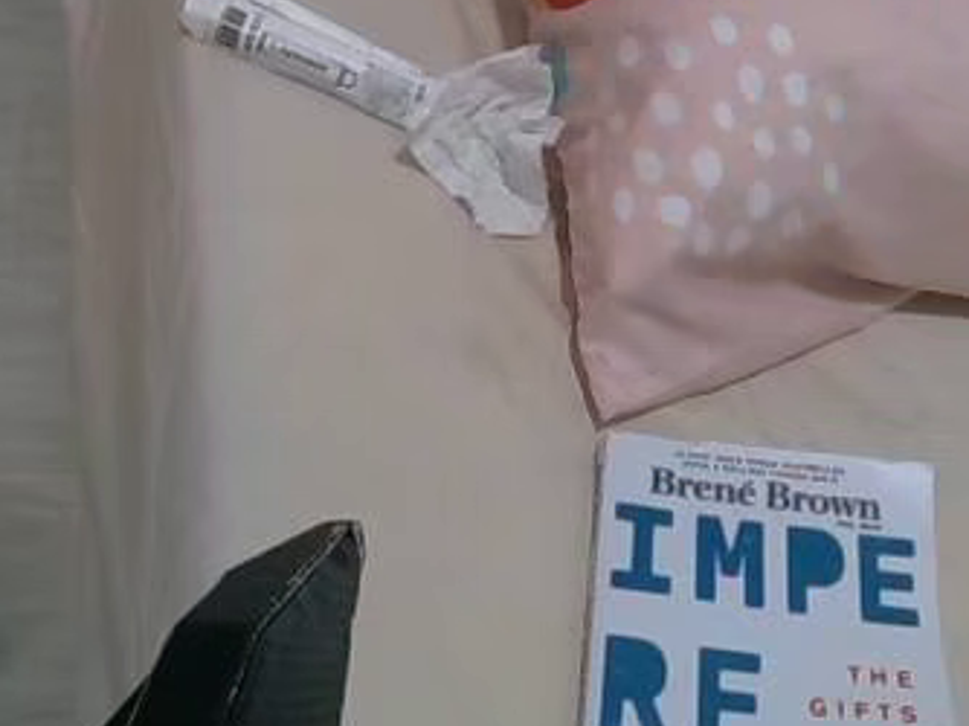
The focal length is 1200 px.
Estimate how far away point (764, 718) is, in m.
0.472
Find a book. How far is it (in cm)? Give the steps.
Position in the image: (761, 680)
Endpoints: (587, 680), (951, 708)
Span in the image = sqrt((951 - 587)**2 + (708 - 680)**2) = 365 px
Actual span ~ 14.7 cm
Distance = focal length * actual span / span in the image = 1200 * 14.7 / 365 = 48.3 cm
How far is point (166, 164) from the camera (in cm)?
53.6
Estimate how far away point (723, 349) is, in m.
0.578
